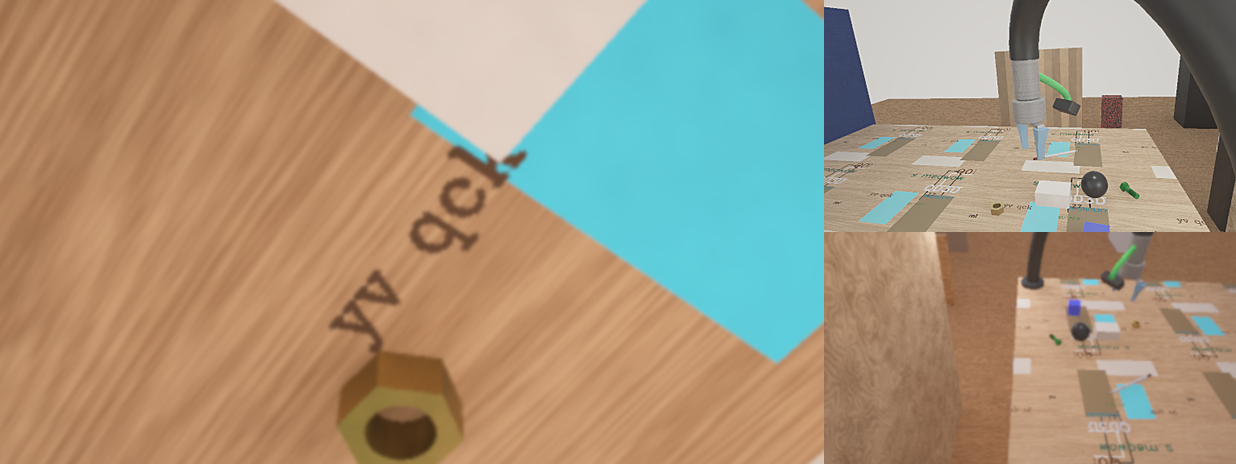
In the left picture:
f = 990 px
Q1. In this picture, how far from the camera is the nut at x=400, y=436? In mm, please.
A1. 239 mm

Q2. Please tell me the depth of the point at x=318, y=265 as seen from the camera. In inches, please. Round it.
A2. 9 in

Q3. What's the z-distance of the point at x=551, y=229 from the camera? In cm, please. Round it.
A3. 21 cm

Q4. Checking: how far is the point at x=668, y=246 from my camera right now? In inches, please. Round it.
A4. 9 in

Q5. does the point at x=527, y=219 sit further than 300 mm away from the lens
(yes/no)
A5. no

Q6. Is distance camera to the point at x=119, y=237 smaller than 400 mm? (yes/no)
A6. yes

